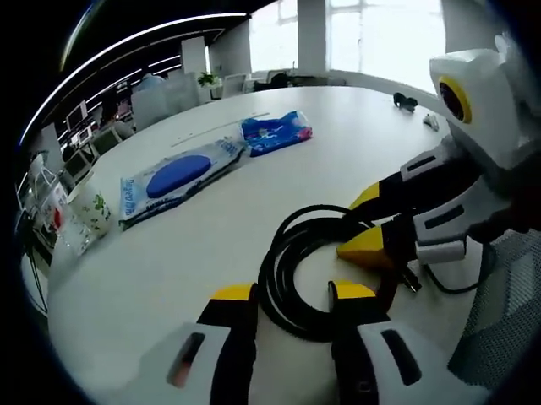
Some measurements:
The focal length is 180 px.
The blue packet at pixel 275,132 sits 308 mm from the camera.
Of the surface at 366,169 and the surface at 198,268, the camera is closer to the surface at 198,268.
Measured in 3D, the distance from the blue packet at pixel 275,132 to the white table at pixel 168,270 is 277 mm.
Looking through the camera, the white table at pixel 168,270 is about 133 mm away.
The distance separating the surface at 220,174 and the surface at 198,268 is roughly 146 mm.
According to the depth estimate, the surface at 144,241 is 155 mm from the camera.
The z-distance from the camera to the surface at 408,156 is 277 mm.
